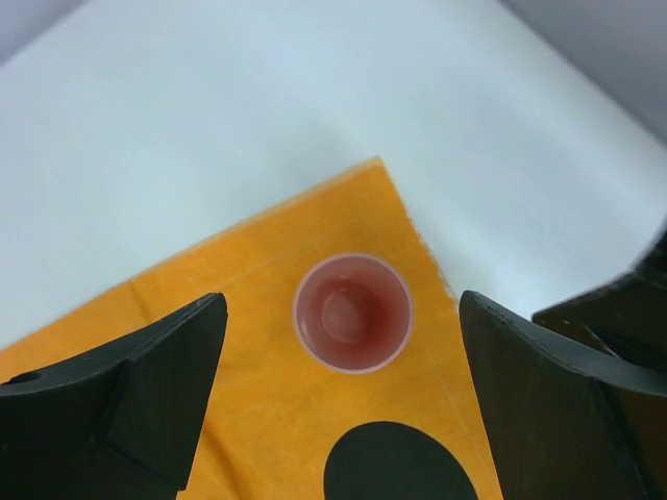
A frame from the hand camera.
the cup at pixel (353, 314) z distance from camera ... 16.4 inches.
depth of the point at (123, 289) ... 16.6 inches.
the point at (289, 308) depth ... 16.4 inches.
